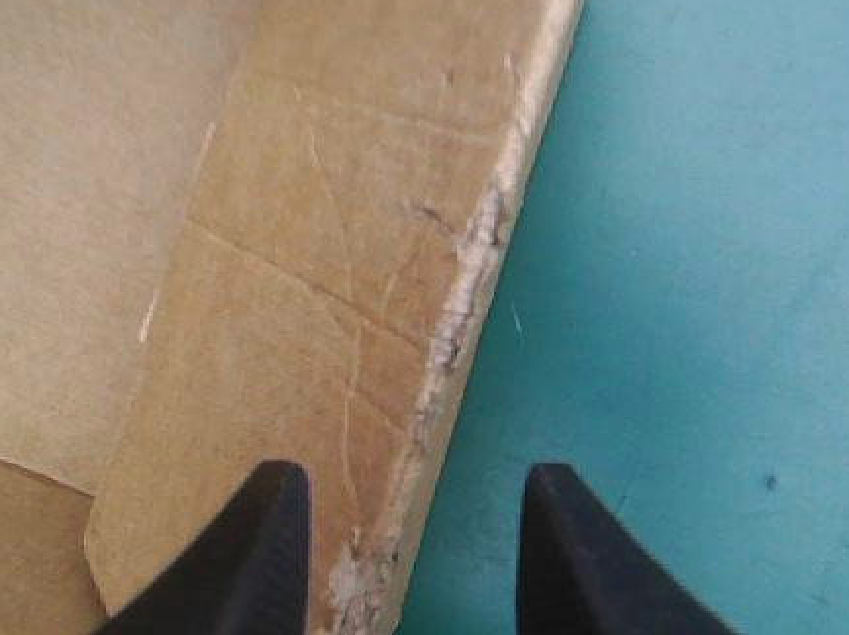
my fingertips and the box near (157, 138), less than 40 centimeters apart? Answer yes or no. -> Yes.
